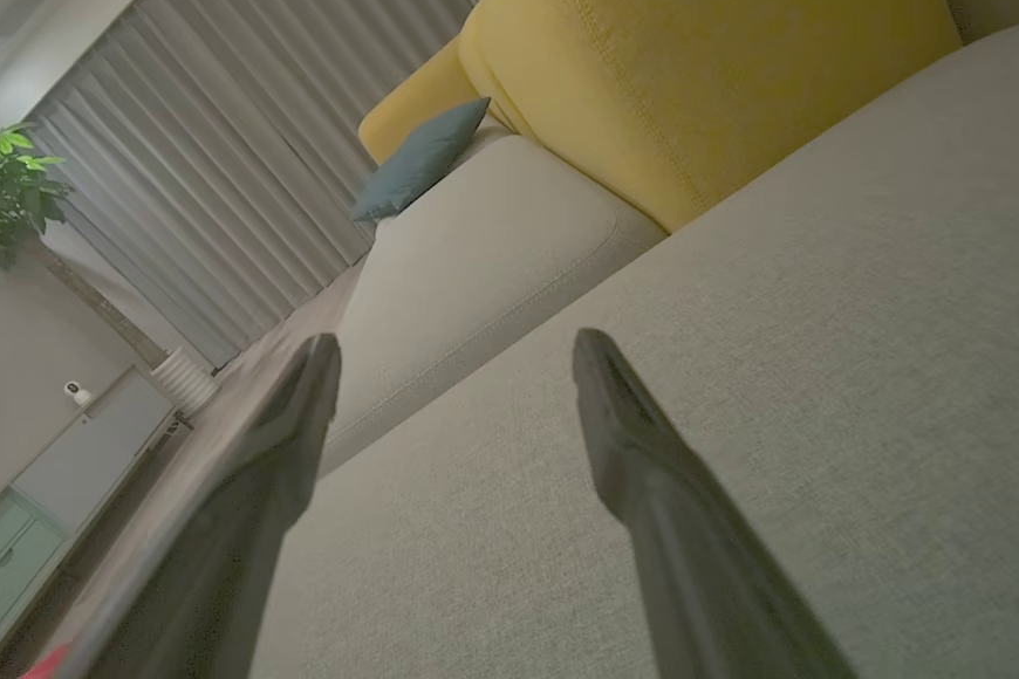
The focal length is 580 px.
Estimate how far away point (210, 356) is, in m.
4.189
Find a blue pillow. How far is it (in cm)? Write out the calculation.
Location: (418, 165)
Edges: (367, 219), (477, 101)
Apparent span = sqrt((477 - 367)^2 + (219 - 101)^2) = 161 px
Physical span ≈ 50.6 cm
Distance = focal length * physical span / apparent span = 580 * 50.6 / 161 = 182.3 cm
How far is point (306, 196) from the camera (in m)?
3.795
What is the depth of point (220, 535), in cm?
7.0
